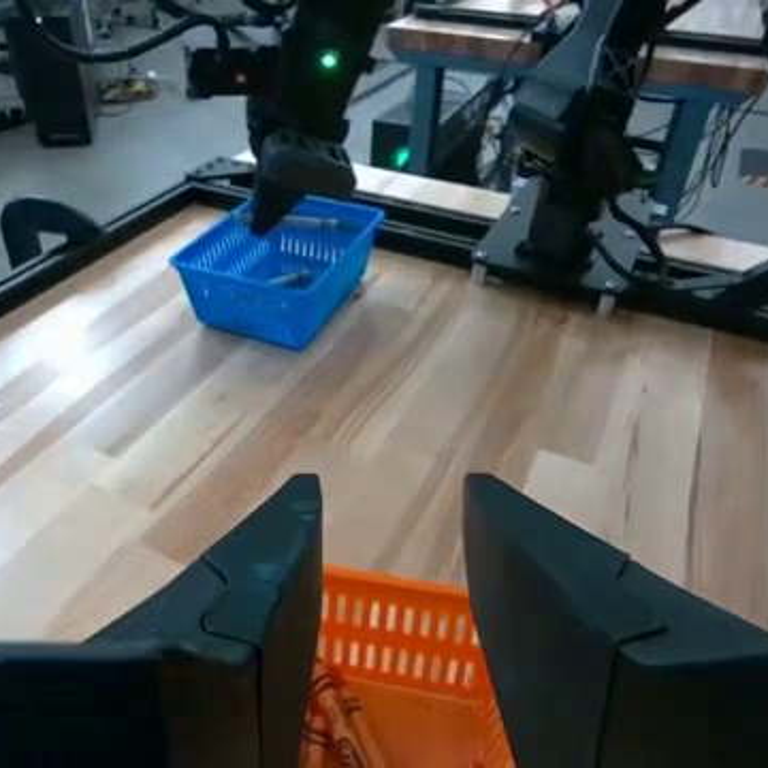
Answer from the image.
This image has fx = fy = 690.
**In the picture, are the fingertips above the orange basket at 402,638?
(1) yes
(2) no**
(1)

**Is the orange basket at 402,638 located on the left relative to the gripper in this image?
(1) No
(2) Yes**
(1)

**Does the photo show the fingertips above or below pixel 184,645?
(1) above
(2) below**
(1)

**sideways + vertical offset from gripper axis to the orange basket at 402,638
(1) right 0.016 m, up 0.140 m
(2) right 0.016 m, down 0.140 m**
(2)

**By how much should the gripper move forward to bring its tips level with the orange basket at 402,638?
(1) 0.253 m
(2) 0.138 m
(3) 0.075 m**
(2)

